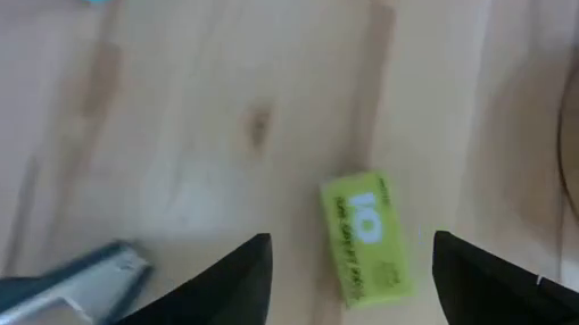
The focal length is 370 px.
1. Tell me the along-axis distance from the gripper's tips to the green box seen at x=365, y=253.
2.7 cm.
